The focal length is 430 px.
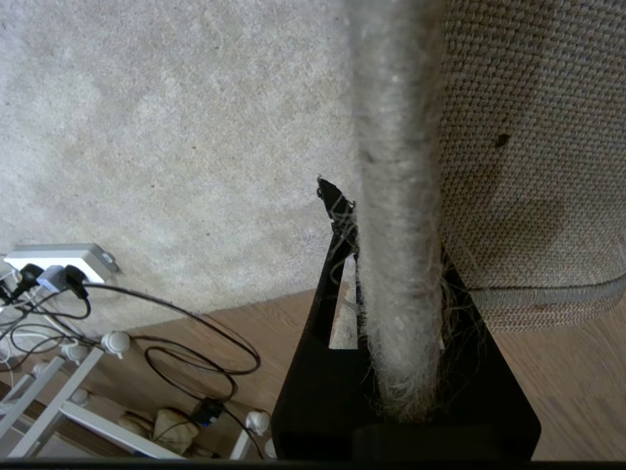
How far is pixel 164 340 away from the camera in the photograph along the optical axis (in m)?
0.892

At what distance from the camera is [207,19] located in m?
0.353

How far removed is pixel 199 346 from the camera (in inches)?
33.78

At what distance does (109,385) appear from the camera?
134.4cm

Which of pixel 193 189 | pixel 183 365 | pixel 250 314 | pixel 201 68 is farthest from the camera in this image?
pixel 183 365

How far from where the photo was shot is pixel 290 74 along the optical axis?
0.360 metres

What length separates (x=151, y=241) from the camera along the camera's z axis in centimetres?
63.1

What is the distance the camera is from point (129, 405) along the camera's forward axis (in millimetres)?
1422

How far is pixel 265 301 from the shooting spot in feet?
2.109

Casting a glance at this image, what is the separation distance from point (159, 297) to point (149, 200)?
0.841 feet

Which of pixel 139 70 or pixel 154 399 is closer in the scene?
pixel 139 70

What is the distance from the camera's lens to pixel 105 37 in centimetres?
40.4

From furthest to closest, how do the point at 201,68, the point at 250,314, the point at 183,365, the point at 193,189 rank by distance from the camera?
the point at 183,365
the point at 250,314
the point at 193,189
the point at 201,68

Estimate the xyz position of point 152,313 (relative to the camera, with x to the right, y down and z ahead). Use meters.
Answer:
(-0.296, 0.146, 0.819)

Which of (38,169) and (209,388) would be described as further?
(209,388)

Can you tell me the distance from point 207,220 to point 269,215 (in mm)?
97

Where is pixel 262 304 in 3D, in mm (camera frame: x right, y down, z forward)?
(-75, 105, 653)

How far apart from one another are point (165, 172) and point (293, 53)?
9.34 inches

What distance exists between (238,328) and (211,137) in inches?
15.47

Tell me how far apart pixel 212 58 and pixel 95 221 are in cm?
37.9

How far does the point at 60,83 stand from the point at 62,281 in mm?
355

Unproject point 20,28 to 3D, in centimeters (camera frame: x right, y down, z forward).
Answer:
(-27.9, -19.8, 43.4)

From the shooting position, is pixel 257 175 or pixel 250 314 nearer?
pixel 257 175
